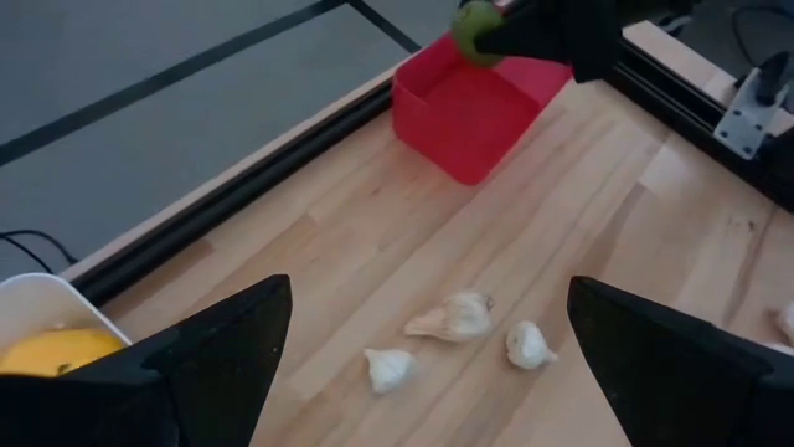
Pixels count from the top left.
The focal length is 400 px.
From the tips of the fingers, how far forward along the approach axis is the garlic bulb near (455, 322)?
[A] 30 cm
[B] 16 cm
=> B
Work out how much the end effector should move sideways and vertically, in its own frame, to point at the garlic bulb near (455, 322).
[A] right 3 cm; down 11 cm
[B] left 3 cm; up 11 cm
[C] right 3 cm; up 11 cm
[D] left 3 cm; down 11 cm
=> A
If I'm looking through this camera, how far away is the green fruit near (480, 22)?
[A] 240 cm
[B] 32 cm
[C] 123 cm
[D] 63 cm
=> B
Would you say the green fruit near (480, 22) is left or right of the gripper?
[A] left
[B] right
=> B
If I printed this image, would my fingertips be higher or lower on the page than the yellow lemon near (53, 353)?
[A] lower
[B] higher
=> B
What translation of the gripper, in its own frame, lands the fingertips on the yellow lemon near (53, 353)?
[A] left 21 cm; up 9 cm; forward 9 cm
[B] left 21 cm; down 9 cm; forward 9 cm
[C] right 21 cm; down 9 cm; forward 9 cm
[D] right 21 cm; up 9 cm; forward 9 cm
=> B
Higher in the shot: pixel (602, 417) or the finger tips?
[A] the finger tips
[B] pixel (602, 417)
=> A
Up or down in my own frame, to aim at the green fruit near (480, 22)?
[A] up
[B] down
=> A
